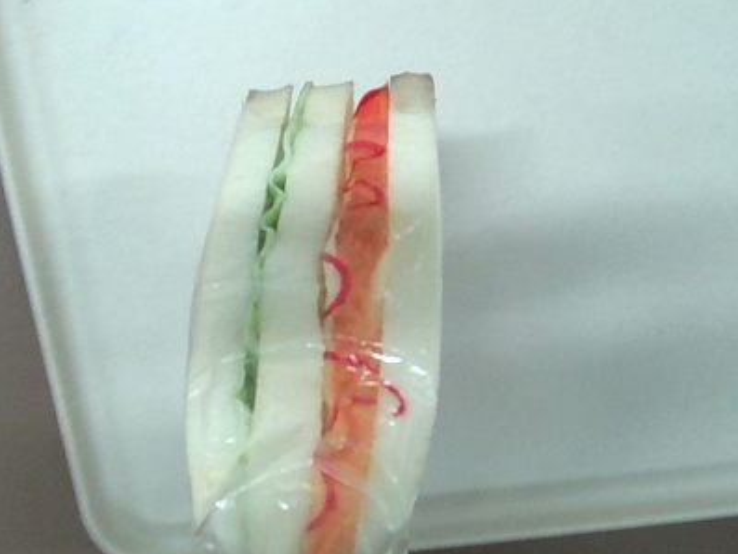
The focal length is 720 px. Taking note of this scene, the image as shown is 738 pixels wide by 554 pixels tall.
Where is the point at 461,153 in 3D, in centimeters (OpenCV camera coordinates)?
(3.5, -4.7, 27.8)

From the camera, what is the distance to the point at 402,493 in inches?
5.00

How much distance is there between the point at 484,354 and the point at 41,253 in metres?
0.180

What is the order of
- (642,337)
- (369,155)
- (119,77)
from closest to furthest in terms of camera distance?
(369,155)
(119,77)
(642,337)

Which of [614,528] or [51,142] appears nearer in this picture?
[51,142]

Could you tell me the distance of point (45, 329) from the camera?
0.281 meters

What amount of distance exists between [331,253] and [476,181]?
151 millimetres

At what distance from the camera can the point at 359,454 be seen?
0.410ft

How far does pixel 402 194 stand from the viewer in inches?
5.99

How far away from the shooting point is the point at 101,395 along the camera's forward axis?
29.6 cm

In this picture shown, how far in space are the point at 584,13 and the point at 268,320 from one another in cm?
19.7

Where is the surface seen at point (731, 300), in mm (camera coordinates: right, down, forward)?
(147, 10, 292)

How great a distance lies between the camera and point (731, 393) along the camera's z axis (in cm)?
30.0

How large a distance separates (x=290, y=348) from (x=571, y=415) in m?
0.201

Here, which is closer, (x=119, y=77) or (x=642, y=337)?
(x=119, y=77)

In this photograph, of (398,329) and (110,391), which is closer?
(398,329)

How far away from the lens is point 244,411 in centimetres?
12.7

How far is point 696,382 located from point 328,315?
221 mm

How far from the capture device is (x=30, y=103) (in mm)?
271

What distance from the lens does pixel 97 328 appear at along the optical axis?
290 millimetres

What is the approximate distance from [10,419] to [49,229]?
8.6 cm

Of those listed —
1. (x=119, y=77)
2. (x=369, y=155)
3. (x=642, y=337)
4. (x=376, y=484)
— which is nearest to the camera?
(x=376, y=484)

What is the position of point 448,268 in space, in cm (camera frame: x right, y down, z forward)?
(3.2, -0.3, 28.7)
